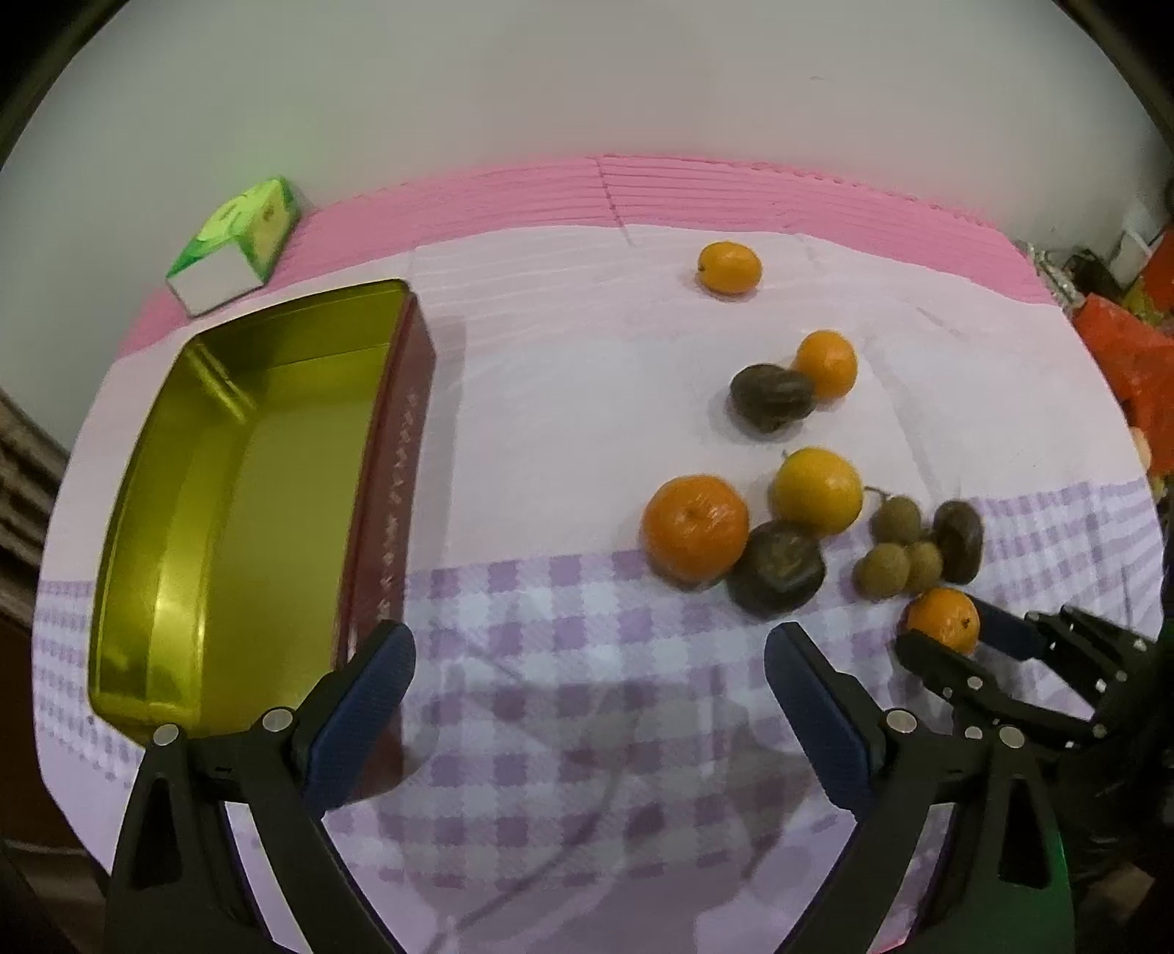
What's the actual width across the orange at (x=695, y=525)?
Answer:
about 4.1 centimeters
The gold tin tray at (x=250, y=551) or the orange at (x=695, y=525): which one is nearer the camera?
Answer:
the orange
